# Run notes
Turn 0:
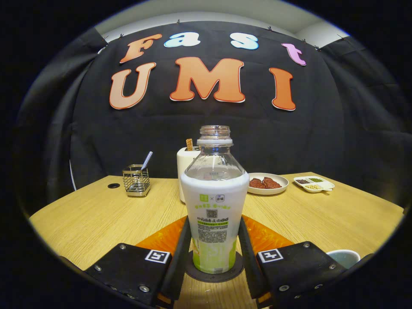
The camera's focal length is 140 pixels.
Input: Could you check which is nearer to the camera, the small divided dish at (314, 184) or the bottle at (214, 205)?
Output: The bottle.
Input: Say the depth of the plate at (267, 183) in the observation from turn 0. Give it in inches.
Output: 17.2 inches.
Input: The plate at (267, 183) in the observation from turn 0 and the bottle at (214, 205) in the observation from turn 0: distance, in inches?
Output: 15.8 inches.
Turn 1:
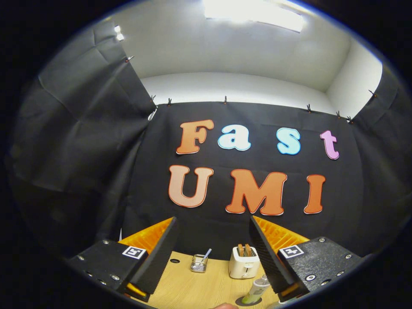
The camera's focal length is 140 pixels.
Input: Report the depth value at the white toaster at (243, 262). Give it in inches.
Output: 14.8 inches.
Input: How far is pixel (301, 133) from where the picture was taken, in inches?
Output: 33.5 inches.
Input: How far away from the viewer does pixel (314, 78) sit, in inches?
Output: 60.0 inches.
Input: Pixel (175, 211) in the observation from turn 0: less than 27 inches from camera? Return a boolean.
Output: True
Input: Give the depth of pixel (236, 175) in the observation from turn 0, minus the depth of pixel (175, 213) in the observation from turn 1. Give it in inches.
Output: -25.4 inches.
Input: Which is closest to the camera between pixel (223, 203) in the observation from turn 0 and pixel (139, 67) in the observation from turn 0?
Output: Pixel (223, 203) in the observation from turn 0.
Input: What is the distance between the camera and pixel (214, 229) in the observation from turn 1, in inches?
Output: 26.1 inches.
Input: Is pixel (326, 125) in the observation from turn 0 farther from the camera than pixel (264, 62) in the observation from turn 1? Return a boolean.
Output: False
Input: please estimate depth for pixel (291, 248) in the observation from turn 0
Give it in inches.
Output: 2.3 inches.
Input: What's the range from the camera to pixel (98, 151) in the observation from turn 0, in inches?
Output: 23.3 inches.
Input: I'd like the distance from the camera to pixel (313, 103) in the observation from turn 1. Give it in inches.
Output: 59.9 inches.
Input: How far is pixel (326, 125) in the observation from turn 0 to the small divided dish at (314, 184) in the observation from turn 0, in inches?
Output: 20.9 inches.
